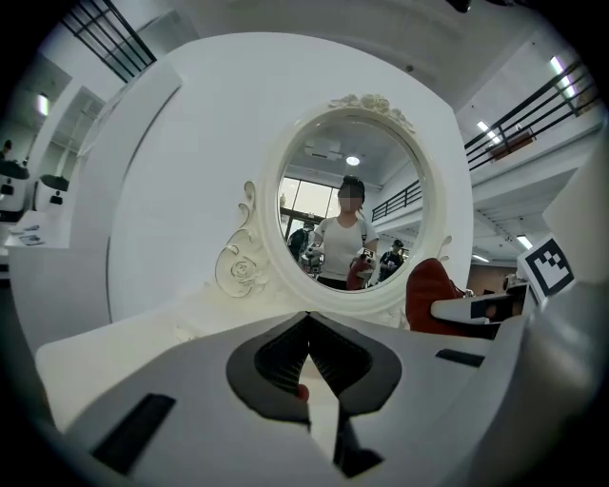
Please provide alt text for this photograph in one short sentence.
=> A robotic gripper is positioned before an ornate white-framed mirror that reflects a person in a light top.
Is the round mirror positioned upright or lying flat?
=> Upright
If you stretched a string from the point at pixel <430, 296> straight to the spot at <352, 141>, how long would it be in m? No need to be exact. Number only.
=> 0.47
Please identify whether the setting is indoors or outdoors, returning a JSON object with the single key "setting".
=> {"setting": "indoors"}
